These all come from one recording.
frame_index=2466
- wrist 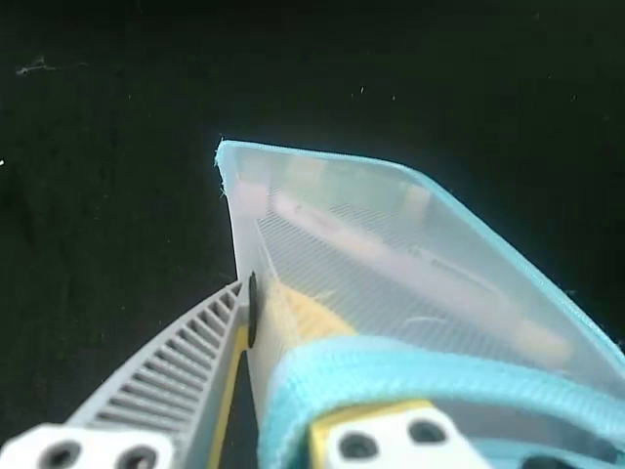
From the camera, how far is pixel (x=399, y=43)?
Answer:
0.372m
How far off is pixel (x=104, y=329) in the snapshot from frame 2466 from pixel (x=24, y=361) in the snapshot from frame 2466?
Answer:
0.057m
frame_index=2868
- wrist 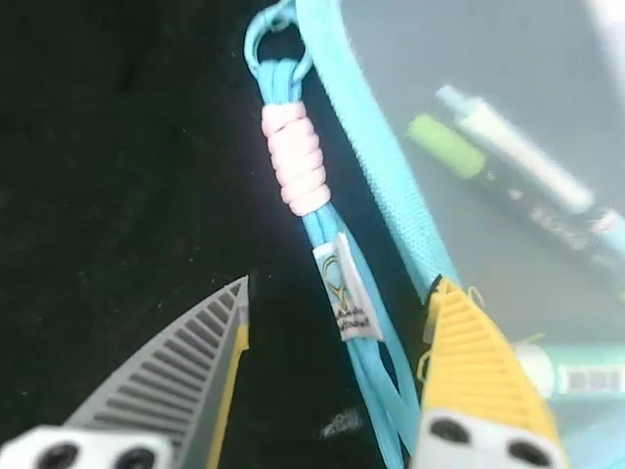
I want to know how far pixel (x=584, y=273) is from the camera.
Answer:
0.165m
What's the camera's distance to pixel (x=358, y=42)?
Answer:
0.148m
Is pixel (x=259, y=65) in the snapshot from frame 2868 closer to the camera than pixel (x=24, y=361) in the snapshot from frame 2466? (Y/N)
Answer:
Y
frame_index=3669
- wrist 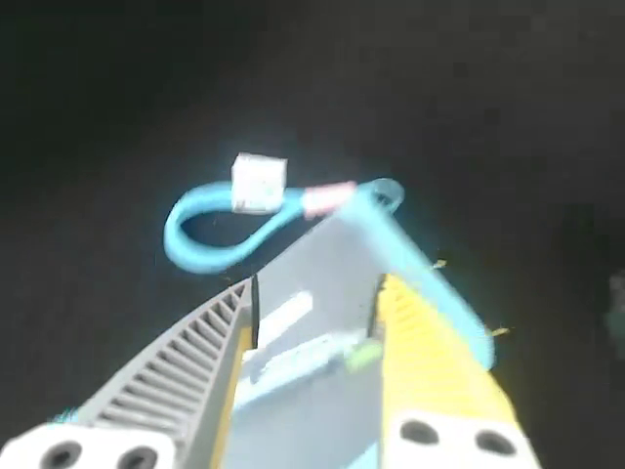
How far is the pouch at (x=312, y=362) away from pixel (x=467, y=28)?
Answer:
0.270m
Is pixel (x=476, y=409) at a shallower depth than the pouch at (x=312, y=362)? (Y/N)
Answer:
Y
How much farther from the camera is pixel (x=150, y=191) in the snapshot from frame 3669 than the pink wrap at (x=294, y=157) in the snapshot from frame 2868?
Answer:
0.164m
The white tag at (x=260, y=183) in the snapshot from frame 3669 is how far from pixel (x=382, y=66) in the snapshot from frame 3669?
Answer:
0.127m
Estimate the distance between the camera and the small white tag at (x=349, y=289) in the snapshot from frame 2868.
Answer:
0.133m
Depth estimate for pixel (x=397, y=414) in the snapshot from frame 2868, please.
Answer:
0.136m
